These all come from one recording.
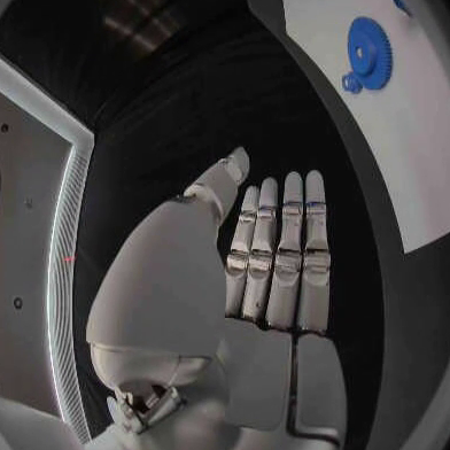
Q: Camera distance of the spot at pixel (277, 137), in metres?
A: 0.581 meters.
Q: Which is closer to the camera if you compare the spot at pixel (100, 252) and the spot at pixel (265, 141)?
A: The spot at pixel (265, 141).
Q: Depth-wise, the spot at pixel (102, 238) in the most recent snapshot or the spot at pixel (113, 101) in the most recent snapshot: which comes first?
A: The spot at pixel (102, 238) in the most recent snapshot.
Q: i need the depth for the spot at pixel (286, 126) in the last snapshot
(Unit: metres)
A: 0.576 meters.
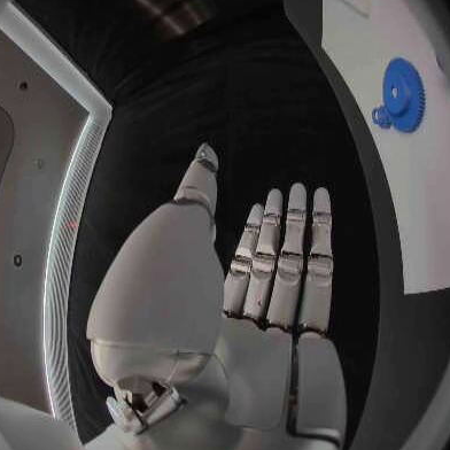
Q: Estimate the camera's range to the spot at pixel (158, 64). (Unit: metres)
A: 0.969 meters.
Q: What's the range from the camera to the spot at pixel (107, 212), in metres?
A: 0.832 meters.
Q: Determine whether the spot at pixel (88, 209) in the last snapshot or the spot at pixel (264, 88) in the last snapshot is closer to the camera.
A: The spot at pixel (264, 88) in the last snapshot.
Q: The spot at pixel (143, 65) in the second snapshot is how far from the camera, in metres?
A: 0.955 meters.
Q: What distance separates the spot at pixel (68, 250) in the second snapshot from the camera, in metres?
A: 0.880 meters.
